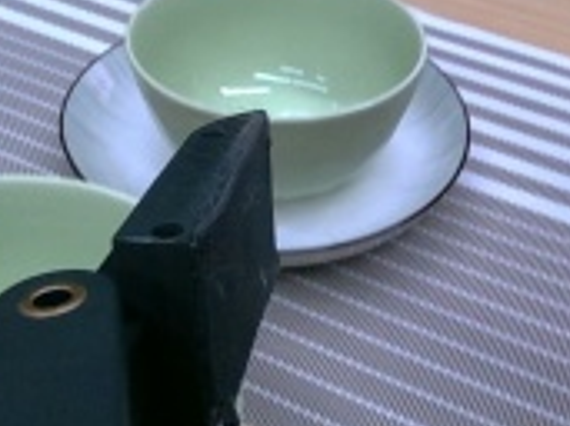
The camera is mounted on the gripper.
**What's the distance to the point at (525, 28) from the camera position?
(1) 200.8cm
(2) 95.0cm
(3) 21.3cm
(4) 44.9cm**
4

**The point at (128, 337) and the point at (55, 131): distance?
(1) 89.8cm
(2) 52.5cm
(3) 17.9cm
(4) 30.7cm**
4

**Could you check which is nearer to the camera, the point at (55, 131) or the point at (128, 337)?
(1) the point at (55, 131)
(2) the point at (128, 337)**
2

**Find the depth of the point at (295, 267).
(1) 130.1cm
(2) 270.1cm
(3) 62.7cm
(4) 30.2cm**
4

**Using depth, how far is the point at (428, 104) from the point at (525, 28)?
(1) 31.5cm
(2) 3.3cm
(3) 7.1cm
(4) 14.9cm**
4

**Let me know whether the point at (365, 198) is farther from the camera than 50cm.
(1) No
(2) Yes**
1

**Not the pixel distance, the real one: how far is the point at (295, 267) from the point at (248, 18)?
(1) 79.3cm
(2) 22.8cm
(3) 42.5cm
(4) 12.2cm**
4

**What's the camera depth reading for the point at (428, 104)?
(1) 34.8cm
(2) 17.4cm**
1

